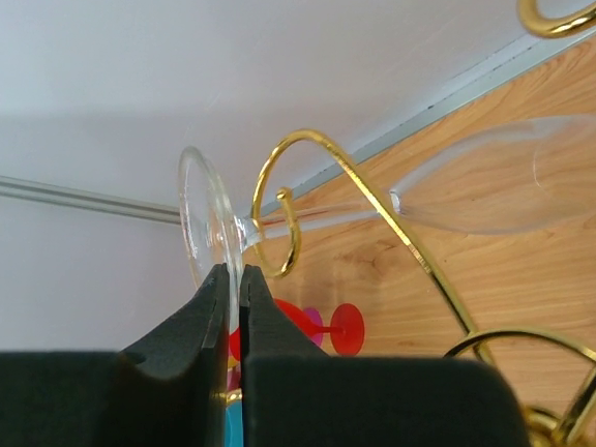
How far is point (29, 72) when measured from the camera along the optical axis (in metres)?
0.497

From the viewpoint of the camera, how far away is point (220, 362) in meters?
0.086

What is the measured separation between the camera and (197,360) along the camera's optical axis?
0.229ft

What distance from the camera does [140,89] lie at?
0.537m

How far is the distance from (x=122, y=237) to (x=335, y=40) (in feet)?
2.060

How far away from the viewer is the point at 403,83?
0.543 m

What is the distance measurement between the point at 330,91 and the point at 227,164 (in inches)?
10.06

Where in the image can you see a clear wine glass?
[505, 179]

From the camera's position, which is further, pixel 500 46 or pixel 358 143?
pixel 358 143

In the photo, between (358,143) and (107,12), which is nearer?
(107,12)

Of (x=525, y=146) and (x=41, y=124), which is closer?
(x=525, y=146)

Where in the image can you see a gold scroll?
(295, 243)

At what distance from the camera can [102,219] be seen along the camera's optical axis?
0.881 metres

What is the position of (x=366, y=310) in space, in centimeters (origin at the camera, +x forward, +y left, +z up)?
(61.2, -9.1, -11.8)

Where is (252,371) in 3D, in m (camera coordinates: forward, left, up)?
(0.034, 0.004, -0.011)

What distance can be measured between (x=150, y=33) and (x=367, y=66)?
0.241 meters

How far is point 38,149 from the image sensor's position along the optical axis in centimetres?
67.5

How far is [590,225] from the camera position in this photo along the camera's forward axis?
39.6cm

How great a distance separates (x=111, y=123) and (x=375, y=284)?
1.408 ft
